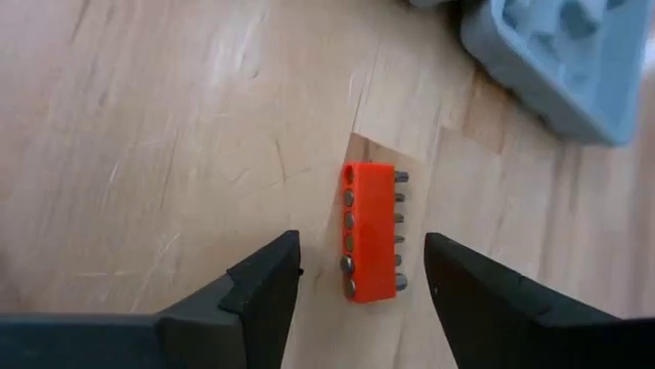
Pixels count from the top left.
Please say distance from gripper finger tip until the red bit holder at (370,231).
~0.7 centimetres
